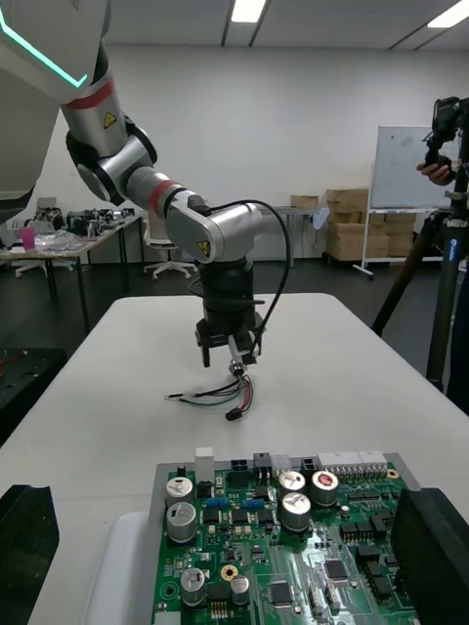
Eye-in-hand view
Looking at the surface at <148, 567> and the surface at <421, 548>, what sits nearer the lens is the surface at <421, 548>.
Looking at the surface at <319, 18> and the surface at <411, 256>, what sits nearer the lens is the surface at <411, 256>.
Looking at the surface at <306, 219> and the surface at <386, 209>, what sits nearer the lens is the surface at <386, 209>.
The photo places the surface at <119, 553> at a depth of 1 ft.
